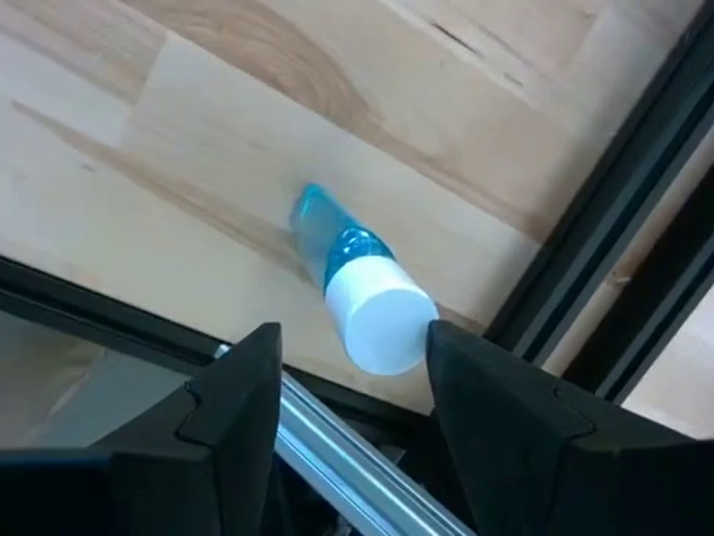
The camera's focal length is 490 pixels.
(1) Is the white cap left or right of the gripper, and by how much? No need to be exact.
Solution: Right 3 mm
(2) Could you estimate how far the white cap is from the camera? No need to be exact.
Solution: 104 mm
